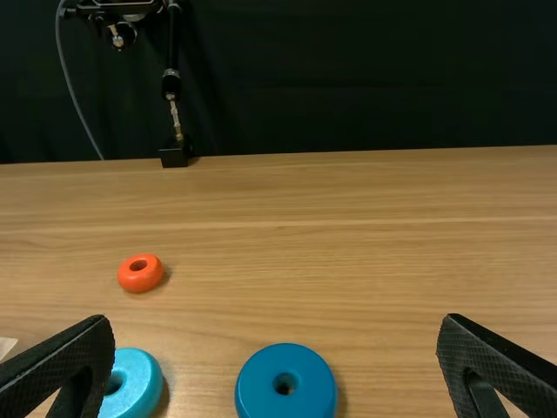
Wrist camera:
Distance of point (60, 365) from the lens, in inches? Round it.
Close to 3 in.

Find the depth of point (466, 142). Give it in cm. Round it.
67 cm from the camera.

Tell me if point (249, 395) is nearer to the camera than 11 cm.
no

